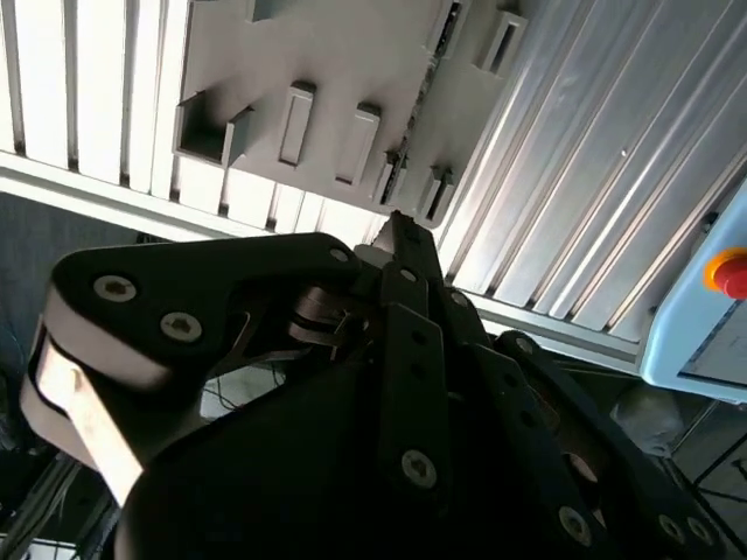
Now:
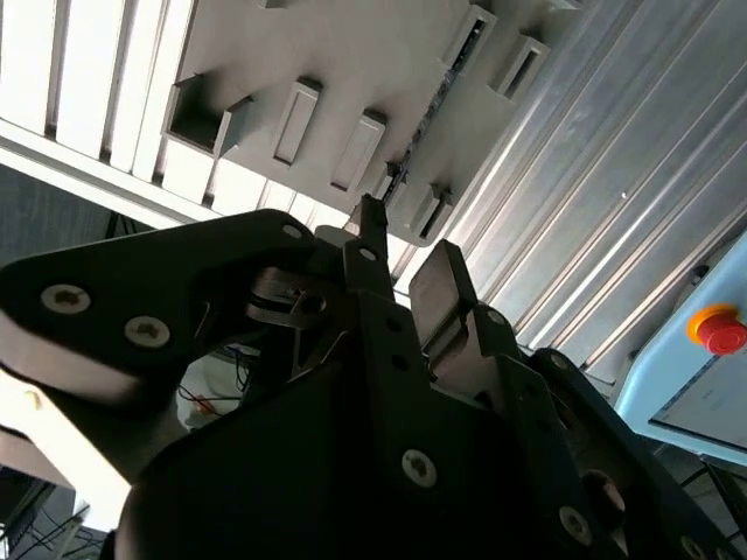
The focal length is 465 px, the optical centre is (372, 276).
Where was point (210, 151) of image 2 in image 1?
[219, 162]
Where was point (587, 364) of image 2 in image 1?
[610, 325]
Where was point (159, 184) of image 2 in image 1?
[177, 201]
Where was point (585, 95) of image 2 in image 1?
[570, 59]
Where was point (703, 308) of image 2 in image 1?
[717, 254]
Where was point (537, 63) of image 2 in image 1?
[517, 36]
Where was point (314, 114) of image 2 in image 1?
[311, 115]
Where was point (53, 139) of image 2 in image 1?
[76, 171]
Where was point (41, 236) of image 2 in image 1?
hidden
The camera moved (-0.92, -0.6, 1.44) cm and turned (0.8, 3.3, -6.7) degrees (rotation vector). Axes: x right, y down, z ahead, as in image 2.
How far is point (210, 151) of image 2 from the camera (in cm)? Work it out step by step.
Same point in image 1: (219, 162)
Lens distortion: small
Corrected for the turn = (219, 162) rotated by (-0.8, -3.3, 6.7) degrees = (204, 148)
Shift in x = 204 - 210 = -6 px, too small to triangulate
Depth ≈ 29.2 cm
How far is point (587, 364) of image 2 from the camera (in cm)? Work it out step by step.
Same point in image 1: (610, 325)
Lens distortion: small
Corrected for the turn = (610, 325) rotated by (-0.8, -3.3, 6.7) degrees = (570, 355)
Shift in x = 570 - 587 = -17 px
Pixels from centre = 570 - 372 = 198 px
Depth = (focal length × move right - pixels from centre × move ahead) / shift = (465 × (-0.92) - 198 × 1.44) / (-17) = (-427.8 - 285.12) / (-17) = -712.92 / (-17) = 41.9 cm
